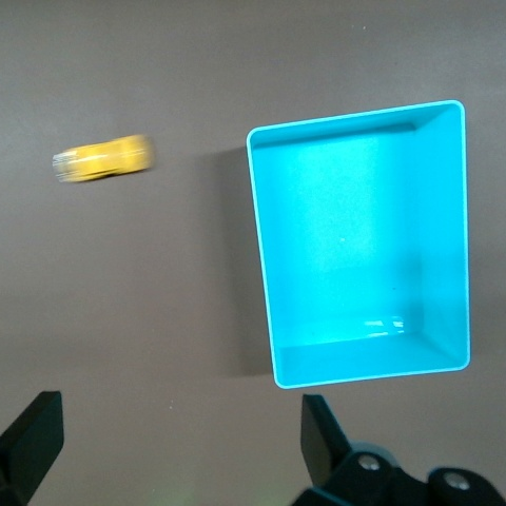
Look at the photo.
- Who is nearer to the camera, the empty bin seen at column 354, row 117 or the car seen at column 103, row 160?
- The empty bin
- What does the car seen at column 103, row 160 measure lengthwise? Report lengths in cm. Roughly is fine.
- ~14 cm
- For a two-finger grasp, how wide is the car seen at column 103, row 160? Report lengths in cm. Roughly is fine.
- ~5 cm
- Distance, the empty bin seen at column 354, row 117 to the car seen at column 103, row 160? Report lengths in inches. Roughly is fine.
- ~13 in
